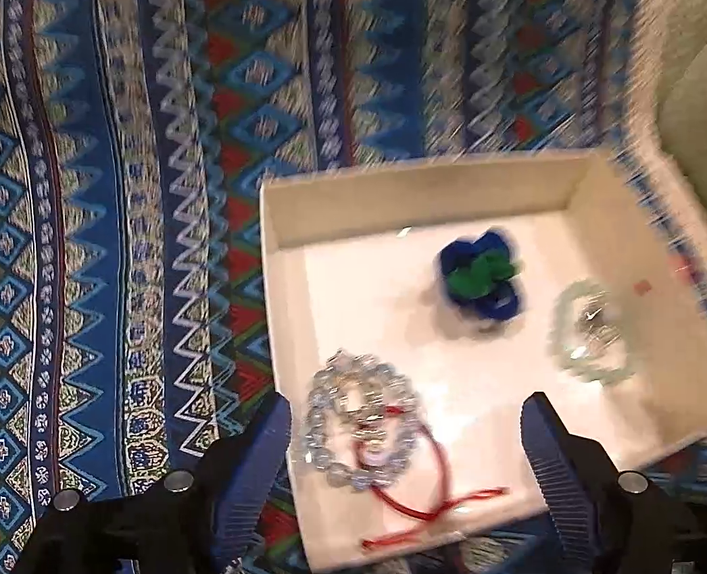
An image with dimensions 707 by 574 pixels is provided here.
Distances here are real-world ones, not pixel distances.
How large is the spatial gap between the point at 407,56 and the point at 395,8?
0.115 ft

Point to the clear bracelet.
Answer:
(355, 435)

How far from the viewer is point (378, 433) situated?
0.624ft

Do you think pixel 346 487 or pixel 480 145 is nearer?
pixel 346 487

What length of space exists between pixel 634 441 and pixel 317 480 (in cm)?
16.9

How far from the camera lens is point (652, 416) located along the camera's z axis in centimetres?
18.4

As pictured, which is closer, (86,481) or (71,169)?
(86,481)

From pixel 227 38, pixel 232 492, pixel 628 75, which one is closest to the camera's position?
pixel 232 492

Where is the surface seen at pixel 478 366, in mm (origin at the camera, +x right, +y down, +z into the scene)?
(64, 41, 206)

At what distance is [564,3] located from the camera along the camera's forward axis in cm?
22.3

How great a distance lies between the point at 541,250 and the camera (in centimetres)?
24.2

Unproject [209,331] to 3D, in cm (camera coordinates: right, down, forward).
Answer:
(-8.0, 2.4, 22.1)

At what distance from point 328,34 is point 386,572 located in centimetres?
29.8

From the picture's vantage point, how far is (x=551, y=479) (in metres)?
0.082

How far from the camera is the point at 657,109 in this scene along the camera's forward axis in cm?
28.1

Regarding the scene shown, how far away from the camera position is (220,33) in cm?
21.3

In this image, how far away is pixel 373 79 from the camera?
0.826 ft

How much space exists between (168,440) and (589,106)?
37.8cm
